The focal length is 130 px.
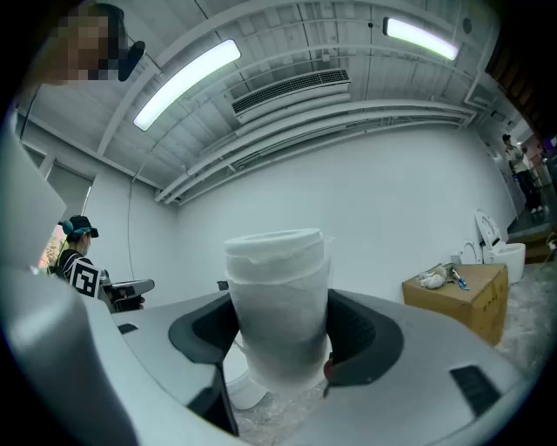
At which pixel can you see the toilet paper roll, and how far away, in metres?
(280, 305), 0.072 metres

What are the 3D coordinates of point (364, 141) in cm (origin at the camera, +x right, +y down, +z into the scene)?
(115.0, -113.1, 145.3)

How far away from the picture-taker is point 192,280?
183.4 cm

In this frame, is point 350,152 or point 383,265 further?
point 350,152

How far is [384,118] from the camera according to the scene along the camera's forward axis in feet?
4.23

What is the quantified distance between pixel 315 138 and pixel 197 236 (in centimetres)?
237.8

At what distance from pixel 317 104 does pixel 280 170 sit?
3.062 ft

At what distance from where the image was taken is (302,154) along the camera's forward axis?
1.68 m

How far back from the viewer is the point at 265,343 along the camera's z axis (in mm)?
78

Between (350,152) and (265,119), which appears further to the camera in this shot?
(350,152)

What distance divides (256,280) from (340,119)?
1.87 meters

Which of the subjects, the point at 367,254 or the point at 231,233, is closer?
the point at 367,254

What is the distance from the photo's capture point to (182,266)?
1970mm

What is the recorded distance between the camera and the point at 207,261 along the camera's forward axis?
180.2 cm

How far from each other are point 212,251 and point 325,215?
1.64 m

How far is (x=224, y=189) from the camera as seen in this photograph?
197.3 cm

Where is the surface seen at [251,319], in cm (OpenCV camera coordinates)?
(-2.0, 6.6, 7.8)

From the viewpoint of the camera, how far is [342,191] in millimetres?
1420
